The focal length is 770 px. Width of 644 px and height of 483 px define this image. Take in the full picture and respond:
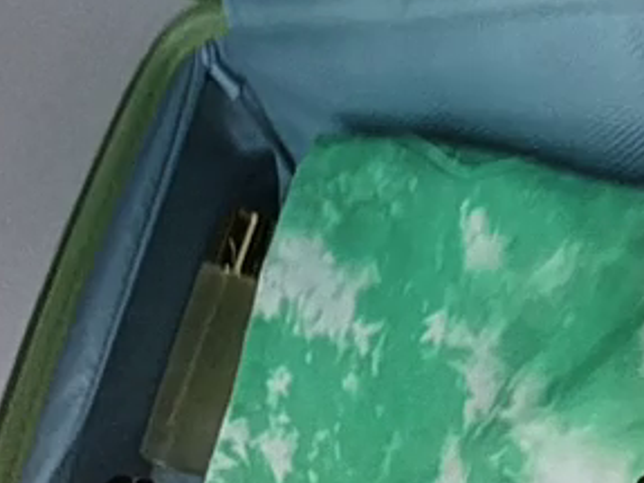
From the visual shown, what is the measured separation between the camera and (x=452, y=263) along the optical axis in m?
0.338

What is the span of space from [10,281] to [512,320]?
0.279 meters

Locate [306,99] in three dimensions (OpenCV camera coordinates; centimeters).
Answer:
(-0.9, -7.8, 42.3)

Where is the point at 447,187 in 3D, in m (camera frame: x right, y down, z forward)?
(0.057, -0.024, 0.344)

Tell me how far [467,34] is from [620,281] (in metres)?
0.124

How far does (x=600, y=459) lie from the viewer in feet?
0.855

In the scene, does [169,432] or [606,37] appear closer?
[606,37]

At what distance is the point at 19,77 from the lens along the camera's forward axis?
1.318ft

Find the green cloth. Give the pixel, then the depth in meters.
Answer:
(485,418), 0.296 meters

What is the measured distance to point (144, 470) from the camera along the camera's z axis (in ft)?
1.503

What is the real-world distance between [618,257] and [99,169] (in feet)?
0.970

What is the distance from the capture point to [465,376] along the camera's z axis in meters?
0.322

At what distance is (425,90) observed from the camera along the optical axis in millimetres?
360

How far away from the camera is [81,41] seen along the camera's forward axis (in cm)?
42.1

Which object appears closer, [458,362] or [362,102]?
[458,362]

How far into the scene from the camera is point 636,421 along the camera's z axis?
10.06 inches

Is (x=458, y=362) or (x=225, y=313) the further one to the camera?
(x=225, y=313)

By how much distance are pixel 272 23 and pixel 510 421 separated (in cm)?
22.9
